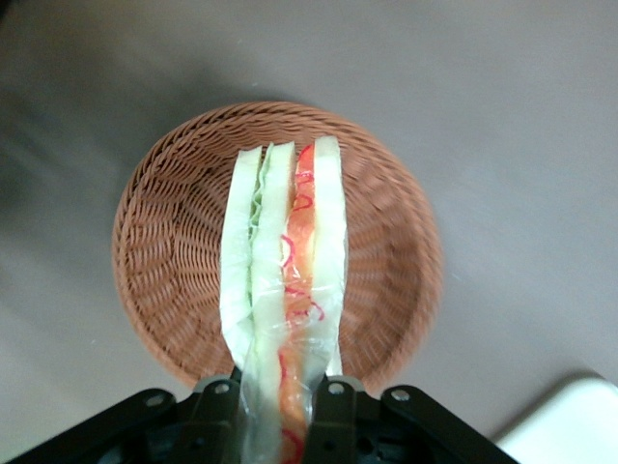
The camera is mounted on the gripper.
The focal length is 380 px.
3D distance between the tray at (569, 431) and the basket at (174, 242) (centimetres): 46
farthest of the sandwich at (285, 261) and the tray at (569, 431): tray
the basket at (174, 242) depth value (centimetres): 38
